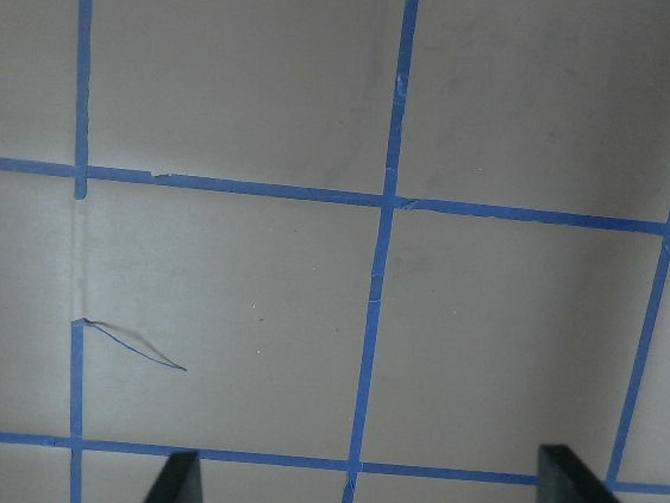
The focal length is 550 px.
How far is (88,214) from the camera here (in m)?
0.44

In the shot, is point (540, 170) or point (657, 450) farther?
point (657, 450)

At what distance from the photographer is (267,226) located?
450 millimetres

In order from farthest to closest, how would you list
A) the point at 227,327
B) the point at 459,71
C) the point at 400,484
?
1. the point at 400,484
2. the point at 227,327
3. the point at 459,71

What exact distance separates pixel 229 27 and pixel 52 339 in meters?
0.29

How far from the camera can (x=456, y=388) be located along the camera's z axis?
0.48 meters

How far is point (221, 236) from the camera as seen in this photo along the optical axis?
0.45m

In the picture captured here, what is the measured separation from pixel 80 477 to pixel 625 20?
0.59 metres

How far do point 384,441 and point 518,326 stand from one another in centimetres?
15.5

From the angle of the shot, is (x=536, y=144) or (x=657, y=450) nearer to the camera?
(x=536, y=144)

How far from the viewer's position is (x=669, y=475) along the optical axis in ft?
1.68

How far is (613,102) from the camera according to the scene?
44.3 cm

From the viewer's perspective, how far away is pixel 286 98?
43.1 centimetres

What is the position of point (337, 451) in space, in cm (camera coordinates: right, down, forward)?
(0.2, 17.9, 49.2)

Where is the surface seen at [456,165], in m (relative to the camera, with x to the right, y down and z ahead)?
(0.097, -0.069, 0.448)

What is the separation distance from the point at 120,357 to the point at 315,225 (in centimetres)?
20.1

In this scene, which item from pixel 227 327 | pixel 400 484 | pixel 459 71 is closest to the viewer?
pixel 459 71

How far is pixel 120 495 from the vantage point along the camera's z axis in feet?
1.61

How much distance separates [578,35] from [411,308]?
25.1 centimetres

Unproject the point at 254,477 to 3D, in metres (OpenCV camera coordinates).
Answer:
(-0.073, 0.204, 0.493)

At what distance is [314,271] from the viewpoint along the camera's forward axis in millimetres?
459

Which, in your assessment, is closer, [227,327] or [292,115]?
[292,115]

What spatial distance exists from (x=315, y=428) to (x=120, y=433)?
0.17 metres
